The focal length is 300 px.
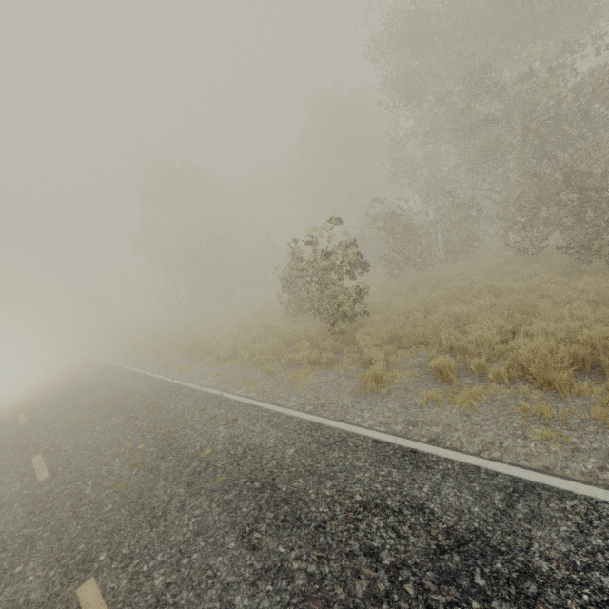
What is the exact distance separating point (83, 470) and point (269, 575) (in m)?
4.77

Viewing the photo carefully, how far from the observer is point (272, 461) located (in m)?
4.70

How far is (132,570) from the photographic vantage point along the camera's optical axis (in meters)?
3.42

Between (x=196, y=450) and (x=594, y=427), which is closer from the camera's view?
(x=594, y=427)

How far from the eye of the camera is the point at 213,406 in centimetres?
725

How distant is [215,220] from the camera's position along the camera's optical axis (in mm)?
32719

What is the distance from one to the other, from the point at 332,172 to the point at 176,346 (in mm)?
17700

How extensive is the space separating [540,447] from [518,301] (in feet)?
19.3

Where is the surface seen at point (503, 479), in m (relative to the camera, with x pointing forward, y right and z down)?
(3.48, 2.28, 2.00)

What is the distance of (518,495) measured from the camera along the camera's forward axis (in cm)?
324

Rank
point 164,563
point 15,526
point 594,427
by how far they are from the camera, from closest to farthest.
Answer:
point 164,563 → point 594,427 → point 15,526

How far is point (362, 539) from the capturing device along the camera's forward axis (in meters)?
3.14

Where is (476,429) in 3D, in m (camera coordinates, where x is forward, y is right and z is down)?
(4.59, 2.59, 1.89)

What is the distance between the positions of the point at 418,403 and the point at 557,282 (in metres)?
8.50

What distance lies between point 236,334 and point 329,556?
11649mm

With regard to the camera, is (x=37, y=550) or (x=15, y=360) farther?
(x=15, y=360)

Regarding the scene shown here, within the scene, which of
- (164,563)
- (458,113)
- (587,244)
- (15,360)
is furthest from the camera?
(15,360)

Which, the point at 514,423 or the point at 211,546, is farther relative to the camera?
the point at 514,423

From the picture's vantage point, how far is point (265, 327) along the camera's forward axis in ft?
44.7

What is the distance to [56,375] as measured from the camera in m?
15.3

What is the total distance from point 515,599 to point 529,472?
151 cm

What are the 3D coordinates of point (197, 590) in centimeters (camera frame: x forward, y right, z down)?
(303, -106, 284)
